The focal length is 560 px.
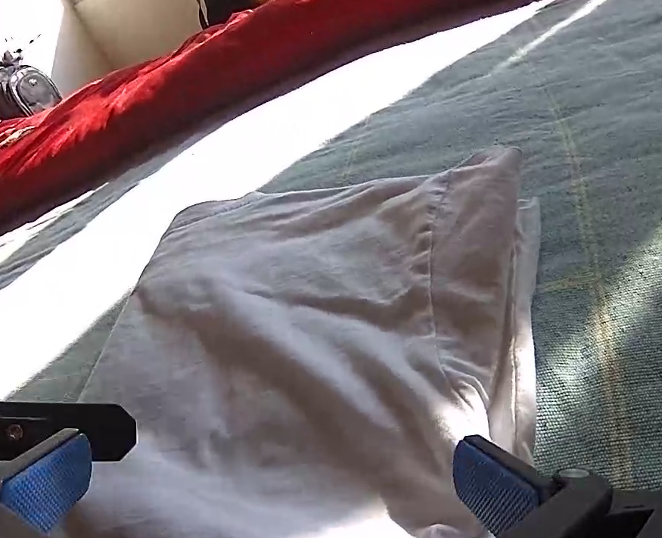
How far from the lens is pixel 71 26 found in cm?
252.1

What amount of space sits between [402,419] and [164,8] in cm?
277.9

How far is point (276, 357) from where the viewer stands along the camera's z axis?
239mm

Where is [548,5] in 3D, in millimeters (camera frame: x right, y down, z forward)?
(269, -320, 597)

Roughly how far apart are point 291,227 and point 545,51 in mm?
317

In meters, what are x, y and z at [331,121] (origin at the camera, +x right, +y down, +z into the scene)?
(0.002, -0.143, 0.537)

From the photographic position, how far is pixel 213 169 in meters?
0.59

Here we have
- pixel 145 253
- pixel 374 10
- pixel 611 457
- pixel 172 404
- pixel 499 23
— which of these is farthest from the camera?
pixel 374 10

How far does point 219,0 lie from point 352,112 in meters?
1.67

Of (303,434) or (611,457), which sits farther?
(303,434)

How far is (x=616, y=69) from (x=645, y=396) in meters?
0.31

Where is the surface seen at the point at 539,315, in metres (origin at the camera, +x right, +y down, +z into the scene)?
(0.088, 0.019, 0.227)

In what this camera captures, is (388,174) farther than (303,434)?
Yes

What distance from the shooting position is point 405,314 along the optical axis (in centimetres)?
23.4

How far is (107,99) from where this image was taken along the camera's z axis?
3.794ft

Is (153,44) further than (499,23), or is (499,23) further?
(153,44)

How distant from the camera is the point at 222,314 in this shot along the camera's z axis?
28.2cm

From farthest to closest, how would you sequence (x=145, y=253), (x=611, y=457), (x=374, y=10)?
(x=374, y=10)
(x=145, y=253)
(x=611, y=457)

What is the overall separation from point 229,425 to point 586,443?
0.14 m

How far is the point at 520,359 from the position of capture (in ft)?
0.62

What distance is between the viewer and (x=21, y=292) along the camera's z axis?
0.59 metres

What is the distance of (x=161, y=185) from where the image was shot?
657mm

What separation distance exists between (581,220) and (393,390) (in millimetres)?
139
